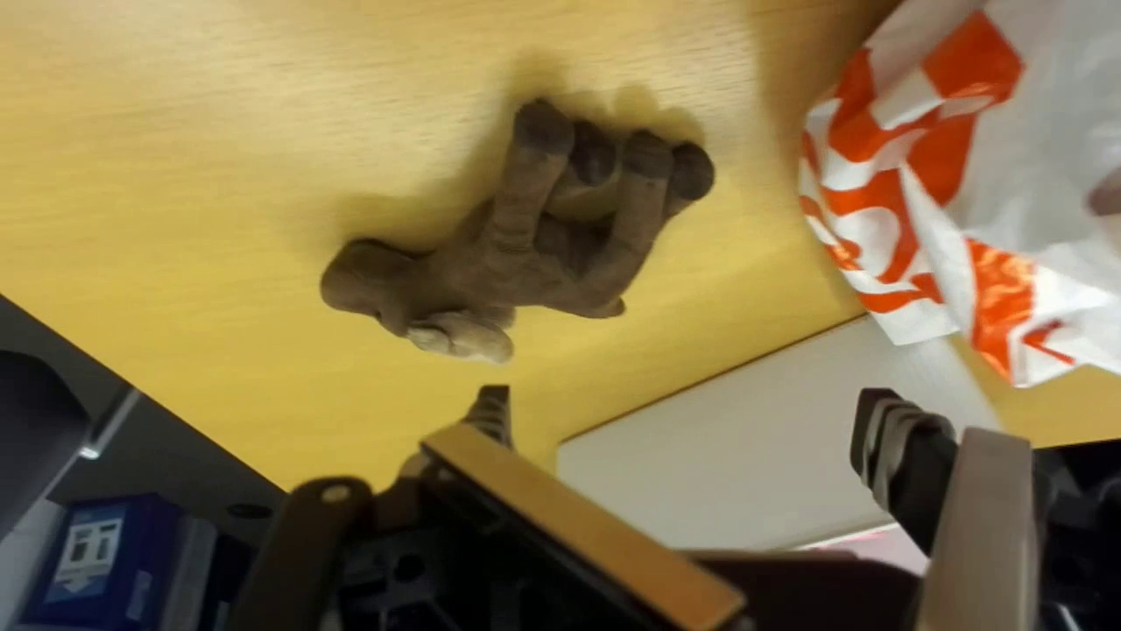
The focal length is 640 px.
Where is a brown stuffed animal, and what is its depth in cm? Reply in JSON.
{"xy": [491, 272], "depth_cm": 36.5}
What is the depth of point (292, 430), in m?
0.611
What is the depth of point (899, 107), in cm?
23.5
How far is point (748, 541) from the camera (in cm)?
47.4
